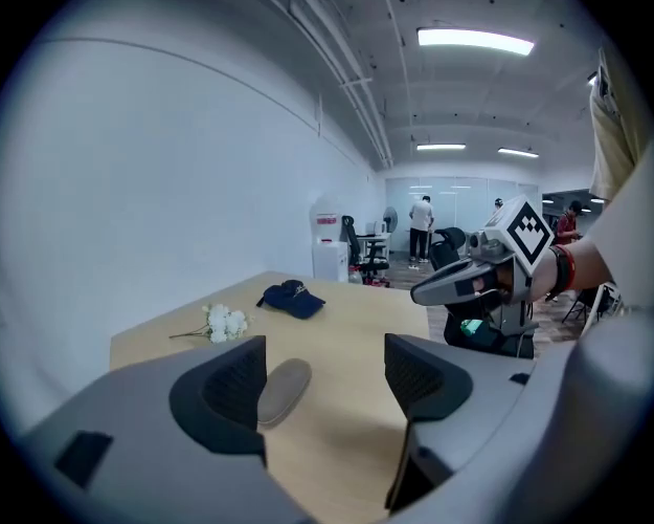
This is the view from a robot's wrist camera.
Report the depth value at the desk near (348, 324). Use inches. 21.0 inches
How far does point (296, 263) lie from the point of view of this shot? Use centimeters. 152.8 centimeters
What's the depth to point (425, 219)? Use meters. 3.564 meters
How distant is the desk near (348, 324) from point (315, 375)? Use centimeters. 22.8 centimeters
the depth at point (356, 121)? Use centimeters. 288.9 centimeters
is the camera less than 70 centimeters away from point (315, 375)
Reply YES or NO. YES
